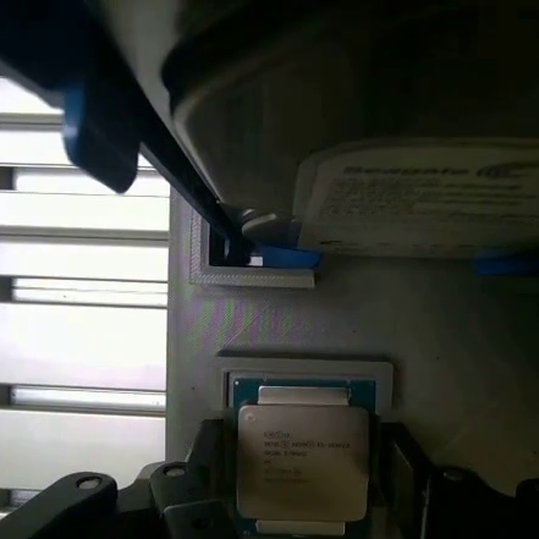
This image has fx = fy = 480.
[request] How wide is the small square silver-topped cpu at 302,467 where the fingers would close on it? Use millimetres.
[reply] approx. 41 millimetres
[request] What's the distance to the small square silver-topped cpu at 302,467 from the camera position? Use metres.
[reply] approx. 0.150 metres
